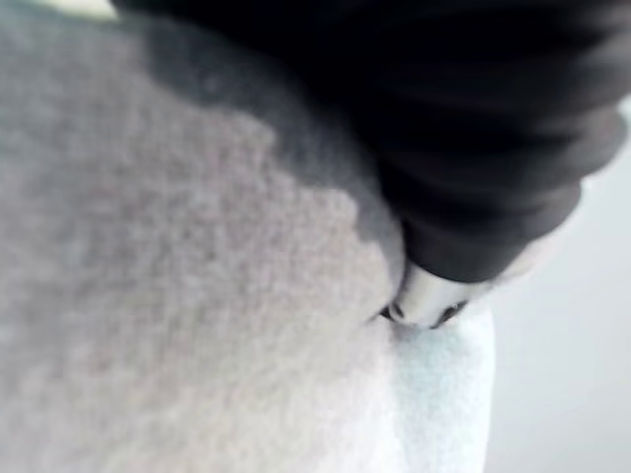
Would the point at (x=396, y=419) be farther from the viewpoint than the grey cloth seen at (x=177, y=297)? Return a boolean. true
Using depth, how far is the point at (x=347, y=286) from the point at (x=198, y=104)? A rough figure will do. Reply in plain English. I'd say 44mm.
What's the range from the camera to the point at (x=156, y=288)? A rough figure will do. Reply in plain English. That's 45mm.
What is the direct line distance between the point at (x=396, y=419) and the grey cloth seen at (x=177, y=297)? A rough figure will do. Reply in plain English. I get 90mm.
